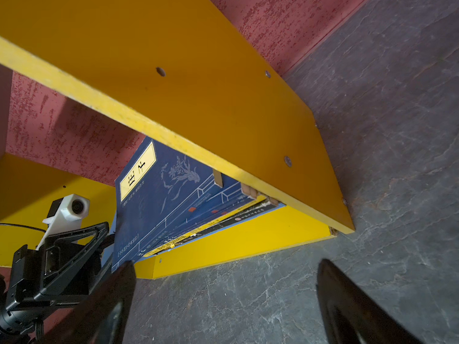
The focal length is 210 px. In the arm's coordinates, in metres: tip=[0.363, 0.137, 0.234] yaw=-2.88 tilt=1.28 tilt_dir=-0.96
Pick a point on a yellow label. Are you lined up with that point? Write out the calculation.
Yellow label: pixel (146, 161)
Where the gripper would land, going straight down: (383, 299)
Offset right in the image ~ -0.143 m
Offset up in the image ~ 0.141 m
Image right, in the arm's axes = (cos(yaw), sin(yaw)) = (cos(-2.88), sin(-2.88)) = (-0.966, -0.259)
Image up, in the arm's axes = (-sin(yaw), cos(yaw)) = (0.259, -0.966)
Move = offset right * image right + offset up * image up = -0.143 * (-0.966, -0.259) + 0.141 * (0.259, -0.966) = (0.175, -0.099) m
New position = tip + move = (0.363, 0.137) + (0.175, -0.099) = (0.538, 0.038) m
Distance to move = sqrt(0.175**2 + (-0.099)**2) = 0.201 m
Lined up (within 0.02 m)? 0.201 >= 0.02, so no
